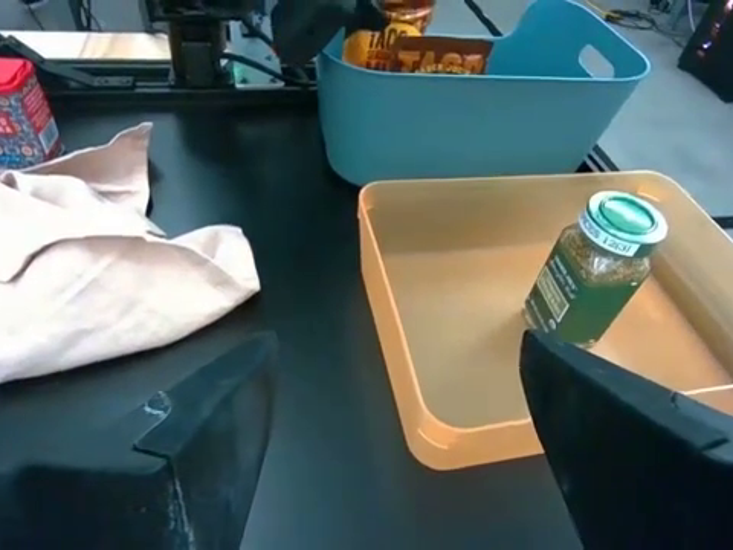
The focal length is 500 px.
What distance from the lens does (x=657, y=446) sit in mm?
66

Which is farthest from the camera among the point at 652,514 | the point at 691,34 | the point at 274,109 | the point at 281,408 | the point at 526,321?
the point at 691,34

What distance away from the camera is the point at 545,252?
413 mm

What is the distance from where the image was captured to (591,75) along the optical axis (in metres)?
0.476

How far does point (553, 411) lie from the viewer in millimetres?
92

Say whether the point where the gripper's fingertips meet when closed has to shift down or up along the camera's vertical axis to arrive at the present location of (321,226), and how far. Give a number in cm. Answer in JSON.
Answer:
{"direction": "up", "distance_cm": 5.8}

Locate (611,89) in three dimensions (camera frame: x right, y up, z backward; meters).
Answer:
(0.191, 0.145, -0.386)

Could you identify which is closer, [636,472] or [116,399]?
[636,472]

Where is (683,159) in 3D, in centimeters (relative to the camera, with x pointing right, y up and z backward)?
(142.4, 51.8, -222.1)

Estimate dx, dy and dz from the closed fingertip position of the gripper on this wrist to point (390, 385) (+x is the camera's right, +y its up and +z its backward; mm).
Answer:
(5, -52, -206)

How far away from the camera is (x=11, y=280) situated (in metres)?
0.292

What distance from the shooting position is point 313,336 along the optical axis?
13.18 inches

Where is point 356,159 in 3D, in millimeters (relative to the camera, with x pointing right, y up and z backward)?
(-8, 96, -413)

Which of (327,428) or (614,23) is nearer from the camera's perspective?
(327,428)

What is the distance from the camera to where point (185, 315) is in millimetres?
309

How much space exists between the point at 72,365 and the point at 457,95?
0.312 m

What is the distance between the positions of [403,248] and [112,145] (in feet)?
0.823

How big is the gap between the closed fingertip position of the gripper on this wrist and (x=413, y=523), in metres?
0.189

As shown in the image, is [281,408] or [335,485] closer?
[335,485]

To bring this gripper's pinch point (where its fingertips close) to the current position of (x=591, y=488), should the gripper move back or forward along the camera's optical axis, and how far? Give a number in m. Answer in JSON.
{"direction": "back", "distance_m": 0.029}

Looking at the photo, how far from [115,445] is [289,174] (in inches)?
16.13

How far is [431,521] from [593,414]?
21.2 cm

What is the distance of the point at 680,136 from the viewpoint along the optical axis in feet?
7.752

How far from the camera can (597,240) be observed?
0.278 meters

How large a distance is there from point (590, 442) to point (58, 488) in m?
0.075

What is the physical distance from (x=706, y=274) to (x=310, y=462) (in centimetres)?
31.4

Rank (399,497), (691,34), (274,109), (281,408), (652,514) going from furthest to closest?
(691,34)
(274,109)
(281,408)
(399,497)
(652,514)
